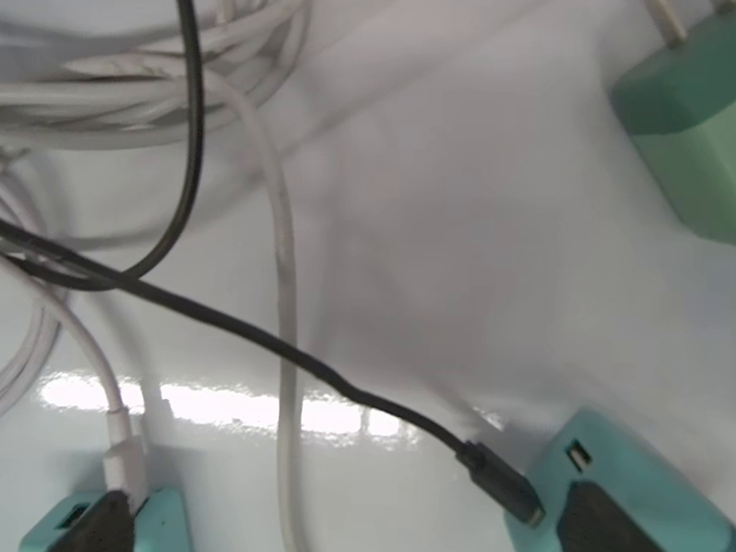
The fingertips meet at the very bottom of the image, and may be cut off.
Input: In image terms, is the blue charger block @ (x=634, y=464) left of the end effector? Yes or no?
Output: No
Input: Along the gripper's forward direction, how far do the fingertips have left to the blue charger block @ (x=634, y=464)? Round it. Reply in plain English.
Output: Along where the gripper points, the separation between its tips and the blue charger block @ (x=634, y=464) is 1 inch.
